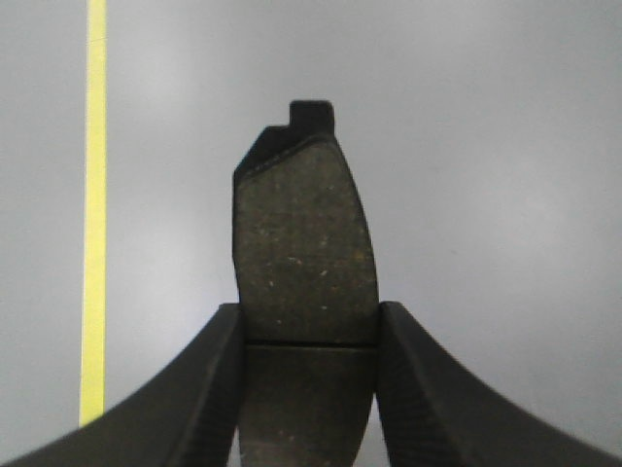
Range to the spot at (286,272)? Round it. Answer: 0.12 meters
the depth at the spot at (268,275)? Round it. Answer: 0.12 meters
the spot at (47,72) vs the spot at (579,57), which is further away Answer: The spot at (47,72)
distance camera the spot at (571,105)
Round it. Answer: 1.19 meters
How much is the distance from the spot at (535,123) to the spot at (268,275)? Round it. Answer: 1.22 meters
Could you estimate how far the spot at (535,123) is from the camera? Round it. Answer: 1.18 meters
distance from the spot at (47,72) to the spot at (286,272)? Round it. Answer: 1.60 meters
Work out how far the spot at (151,55) is from the camera's viewpoint. Round it. Answer: 1.40 meters
